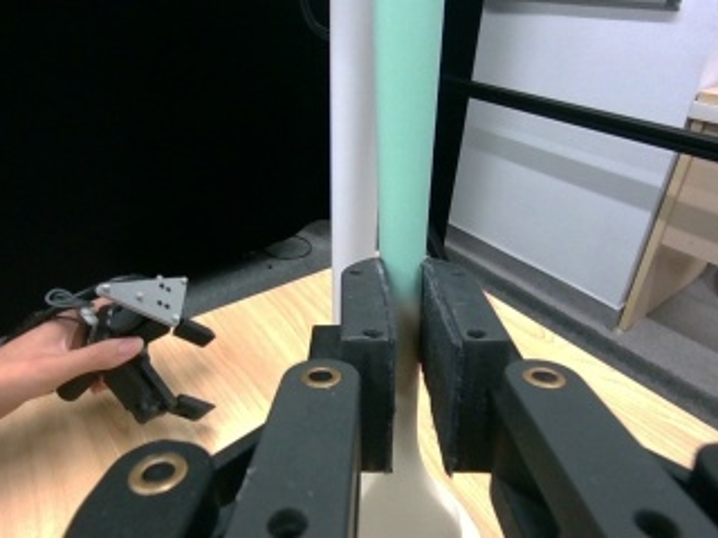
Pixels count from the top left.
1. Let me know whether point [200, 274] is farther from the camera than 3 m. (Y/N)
N
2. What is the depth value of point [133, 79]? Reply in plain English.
Seen from the camera, point [133, 79] lies at a depth of 1.31 m.
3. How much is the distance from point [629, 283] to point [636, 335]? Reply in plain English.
The Euclidean distance from point [629, 283] to point [636, 335] measures 0.19 m.
